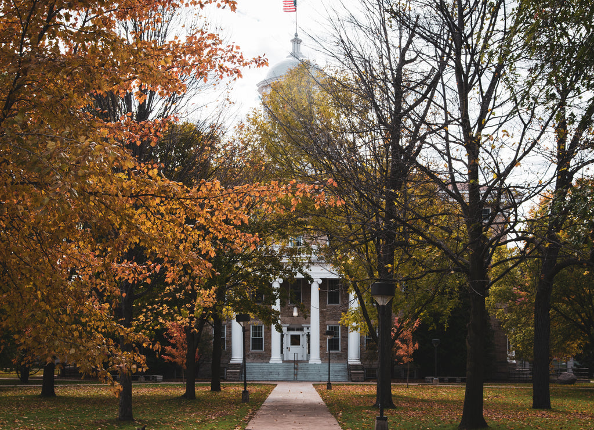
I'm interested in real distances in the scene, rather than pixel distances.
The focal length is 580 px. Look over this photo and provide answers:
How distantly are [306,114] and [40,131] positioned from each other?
9.80 m

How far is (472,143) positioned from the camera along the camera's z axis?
1152 cm

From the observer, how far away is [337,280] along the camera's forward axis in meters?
48.3

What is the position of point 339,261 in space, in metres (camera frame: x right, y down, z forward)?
(1.36, 1.49, 18.42)

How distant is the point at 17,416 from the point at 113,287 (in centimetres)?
1058

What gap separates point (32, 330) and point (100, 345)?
33.6 inches

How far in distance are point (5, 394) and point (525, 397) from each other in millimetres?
22231

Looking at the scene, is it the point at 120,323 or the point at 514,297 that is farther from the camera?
the point at 514,297

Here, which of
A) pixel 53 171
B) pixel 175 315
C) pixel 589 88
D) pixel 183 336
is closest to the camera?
pixel 53 171

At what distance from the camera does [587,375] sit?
45.4 meters

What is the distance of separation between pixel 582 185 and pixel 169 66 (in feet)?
24.1

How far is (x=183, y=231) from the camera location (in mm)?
9352

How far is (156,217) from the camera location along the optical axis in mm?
7723

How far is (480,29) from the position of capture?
458 inches

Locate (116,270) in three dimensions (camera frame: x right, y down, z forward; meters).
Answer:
(-2.77, 0.85, 8.84)

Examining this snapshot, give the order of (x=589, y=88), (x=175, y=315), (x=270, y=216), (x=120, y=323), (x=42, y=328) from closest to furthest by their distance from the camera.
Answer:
(x=42, y=328), (x=589, y=88), (x=120, y=323), (x=175, y=315), (x=270, y=216)

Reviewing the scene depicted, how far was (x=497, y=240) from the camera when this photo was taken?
1246 centimetres

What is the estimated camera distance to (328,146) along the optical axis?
40.2ft

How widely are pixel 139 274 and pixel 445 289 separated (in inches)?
554

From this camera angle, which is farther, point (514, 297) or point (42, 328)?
point (514, 297)

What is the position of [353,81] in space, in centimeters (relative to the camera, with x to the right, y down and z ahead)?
(136, -321, 1389)

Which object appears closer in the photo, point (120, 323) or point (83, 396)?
point (120, 323)

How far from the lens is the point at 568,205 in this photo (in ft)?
33.4
